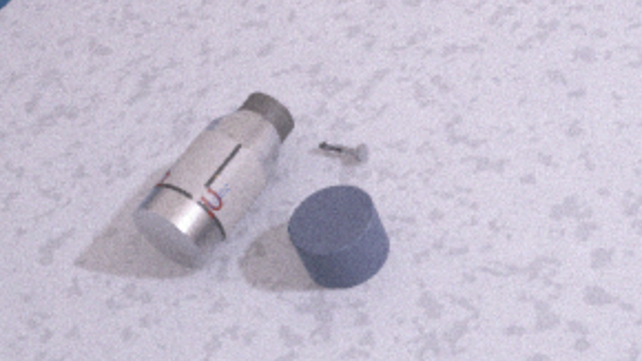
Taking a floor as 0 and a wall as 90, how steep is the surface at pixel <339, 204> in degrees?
0°

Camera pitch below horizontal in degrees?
42°

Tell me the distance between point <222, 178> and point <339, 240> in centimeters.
7.7 cm

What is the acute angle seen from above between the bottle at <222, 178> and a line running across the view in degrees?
56°

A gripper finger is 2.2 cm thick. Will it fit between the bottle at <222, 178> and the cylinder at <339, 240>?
Yes

